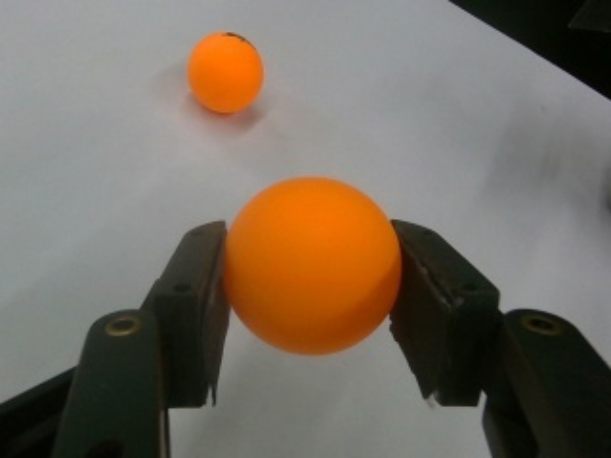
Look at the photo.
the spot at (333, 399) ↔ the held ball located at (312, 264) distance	11cm.
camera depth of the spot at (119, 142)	19cm.
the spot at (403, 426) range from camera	17cm.
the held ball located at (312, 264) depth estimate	7cm.
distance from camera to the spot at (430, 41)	36cm.
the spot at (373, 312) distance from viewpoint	8cm.
